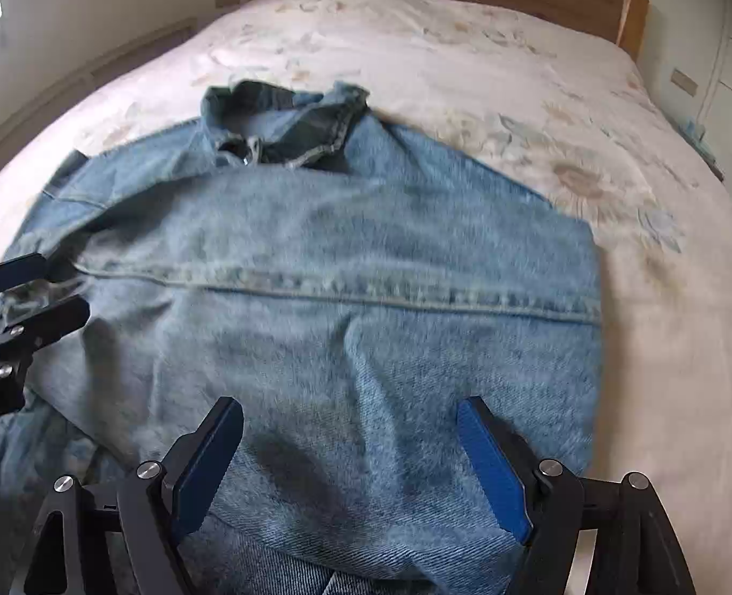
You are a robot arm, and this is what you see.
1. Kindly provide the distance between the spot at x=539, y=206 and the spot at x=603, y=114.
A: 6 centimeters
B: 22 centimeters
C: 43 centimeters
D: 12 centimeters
C: 43 centimeters
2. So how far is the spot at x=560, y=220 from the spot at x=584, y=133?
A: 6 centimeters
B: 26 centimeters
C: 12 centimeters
B: 26 centimeters
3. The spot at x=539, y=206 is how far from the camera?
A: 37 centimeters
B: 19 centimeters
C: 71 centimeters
B: 19 centimeters
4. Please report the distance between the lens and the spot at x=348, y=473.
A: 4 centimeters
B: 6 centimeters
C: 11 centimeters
C: 11 centimeters
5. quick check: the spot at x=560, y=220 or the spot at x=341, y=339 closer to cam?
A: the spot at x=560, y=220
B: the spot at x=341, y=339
B: the spot at x=341, y=339
